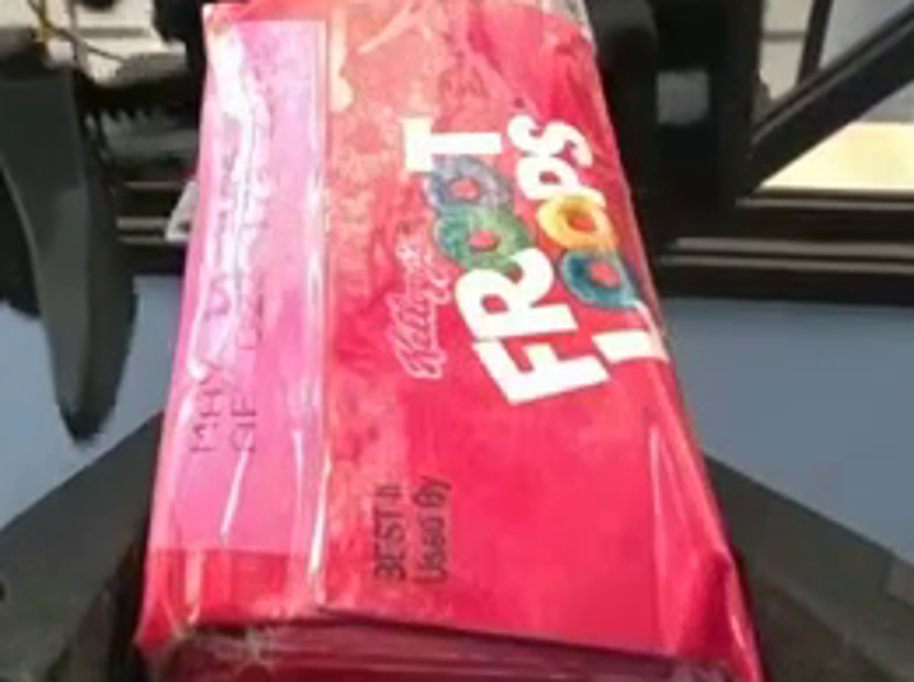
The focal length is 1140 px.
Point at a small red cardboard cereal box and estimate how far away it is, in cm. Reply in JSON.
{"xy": [442, 634], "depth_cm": 6.9}
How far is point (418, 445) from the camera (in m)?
0.078
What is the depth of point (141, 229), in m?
0.589
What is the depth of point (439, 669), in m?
0.069
